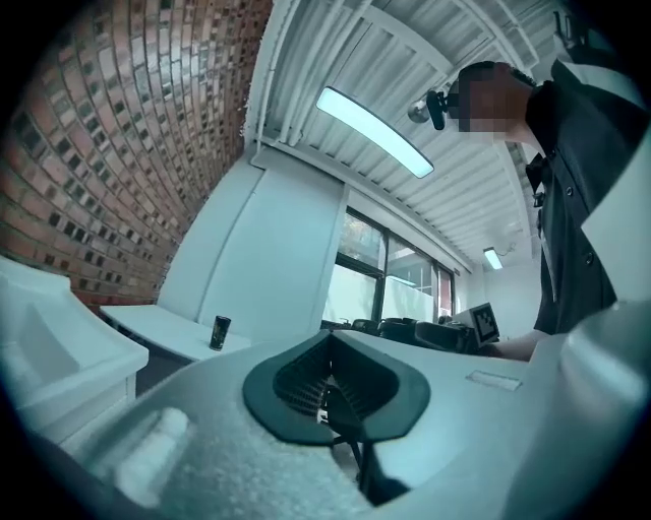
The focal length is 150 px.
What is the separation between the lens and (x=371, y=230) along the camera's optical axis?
2442 mm

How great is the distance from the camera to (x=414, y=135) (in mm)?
1310

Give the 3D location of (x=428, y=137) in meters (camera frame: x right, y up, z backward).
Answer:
(1.123, 1.339, -1.270)

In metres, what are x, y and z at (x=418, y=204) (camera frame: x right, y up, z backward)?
(1.501, 0.874, -2.264)

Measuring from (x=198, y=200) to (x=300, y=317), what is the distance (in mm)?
1356

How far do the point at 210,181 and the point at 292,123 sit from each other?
3.410 ft

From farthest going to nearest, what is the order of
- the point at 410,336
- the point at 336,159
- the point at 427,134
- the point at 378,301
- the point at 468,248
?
the point at 468,248 → the point at 378,301 → the point at 336,159 → the point at 427,134 → the point at 410,336

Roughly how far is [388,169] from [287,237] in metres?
1.62

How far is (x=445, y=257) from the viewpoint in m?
2.95

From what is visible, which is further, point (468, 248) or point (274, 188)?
point (468, 248)

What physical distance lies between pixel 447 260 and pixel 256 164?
404.5cm

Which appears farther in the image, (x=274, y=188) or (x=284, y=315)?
(x=274, y=188)

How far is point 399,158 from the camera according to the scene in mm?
1231

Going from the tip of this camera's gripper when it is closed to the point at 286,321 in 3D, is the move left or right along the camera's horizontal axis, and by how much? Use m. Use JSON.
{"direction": "left", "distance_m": 0.368}

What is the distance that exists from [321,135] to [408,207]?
1.74 meters

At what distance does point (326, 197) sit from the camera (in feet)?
5.80

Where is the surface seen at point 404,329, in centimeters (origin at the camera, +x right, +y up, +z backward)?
(11.2, -10.7, -20.0)

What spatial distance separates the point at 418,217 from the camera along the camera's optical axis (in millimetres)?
2412

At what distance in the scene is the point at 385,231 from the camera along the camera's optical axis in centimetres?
253.2

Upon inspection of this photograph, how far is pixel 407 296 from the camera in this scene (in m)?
2.50

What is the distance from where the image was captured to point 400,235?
265.2 centimetres

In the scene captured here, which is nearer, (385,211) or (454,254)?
(385,211)

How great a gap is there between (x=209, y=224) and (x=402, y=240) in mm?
2885

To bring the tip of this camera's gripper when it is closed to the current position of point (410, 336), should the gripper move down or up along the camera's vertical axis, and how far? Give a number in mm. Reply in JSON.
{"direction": "down", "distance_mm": 60}

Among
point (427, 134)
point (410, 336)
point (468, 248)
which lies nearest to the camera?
point (410, 336)

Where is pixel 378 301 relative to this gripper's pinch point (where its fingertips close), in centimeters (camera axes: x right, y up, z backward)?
(72.7, -58.6, -200.4)

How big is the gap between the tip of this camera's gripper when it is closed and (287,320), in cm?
129.4
